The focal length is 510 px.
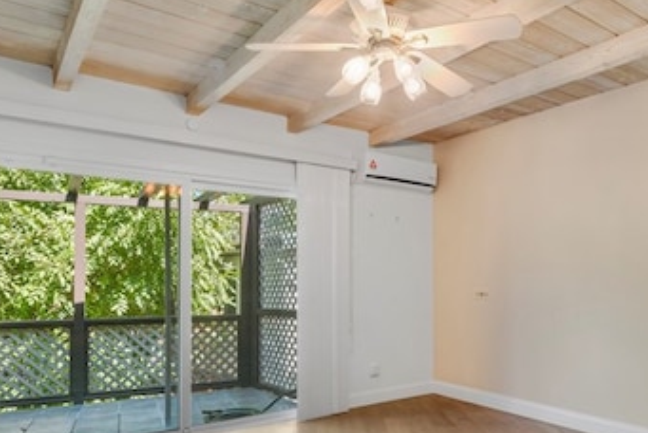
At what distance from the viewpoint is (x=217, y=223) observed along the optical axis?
4280 mm

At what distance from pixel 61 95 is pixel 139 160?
565 mm

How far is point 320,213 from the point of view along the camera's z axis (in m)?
4.34

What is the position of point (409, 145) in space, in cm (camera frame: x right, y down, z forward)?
(86, -66, 505)

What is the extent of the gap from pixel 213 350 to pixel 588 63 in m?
3.48

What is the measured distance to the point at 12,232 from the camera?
3.63m

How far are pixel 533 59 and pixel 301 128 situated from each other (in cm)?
182

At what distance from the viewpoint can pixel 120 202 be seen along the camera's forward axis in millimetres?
4102

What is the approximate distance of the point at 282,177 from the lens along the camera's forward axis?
14.1ft

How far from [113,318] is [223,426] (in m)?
1.26

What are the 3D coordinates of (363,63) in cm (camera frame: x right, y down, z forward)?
(20, -67, 243)

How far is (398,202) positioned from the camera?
4886 mm

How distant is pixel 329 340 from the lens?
13.8 ft

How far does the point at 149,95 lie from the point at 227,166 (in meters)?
0.69

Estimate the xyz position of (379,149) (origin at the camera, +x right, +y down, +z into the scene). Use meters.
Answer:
(0.54, -0.60, 4.87)

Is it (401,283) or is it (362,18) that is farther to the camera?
(401,283)

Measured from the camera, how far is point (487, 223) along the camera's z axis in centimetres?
448

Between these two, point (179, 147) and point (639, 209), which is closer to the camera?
point (639, 209)

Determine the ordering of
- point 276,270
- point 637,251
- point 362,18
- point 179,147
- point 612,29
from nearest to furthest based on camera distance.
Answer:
point 362,18, point 612,29, point 637,251, point 179,147, point 276,270

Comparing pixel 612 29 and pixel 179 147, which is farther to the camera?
pixel 179 147

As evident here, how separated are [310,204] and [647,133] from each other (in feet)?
8.30

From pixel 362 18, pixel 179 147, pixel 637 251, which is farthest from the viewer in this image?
pixel 179 147

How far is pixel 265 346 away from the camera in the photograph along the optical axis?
4.59 meters
